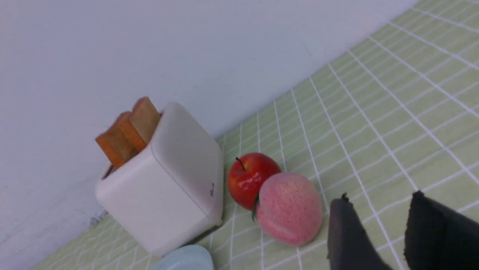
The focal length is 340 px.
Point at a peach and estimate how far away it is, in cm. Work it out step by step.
Pixel: (288, 208)
Endpoints: (284, 243), (296, 174)
Span in pixels = sqrt((296 - 284)^2 + (243 - 174)^2) = 70 px
Real span: about 7.7 cm
Depth = focal length * real span / span in pixels = 340 * 7.7 / 70 = 37.4 cm
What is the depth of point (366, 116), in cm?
51.1
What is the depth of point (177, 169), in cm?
47.8
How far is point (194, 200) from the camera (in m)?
0.488
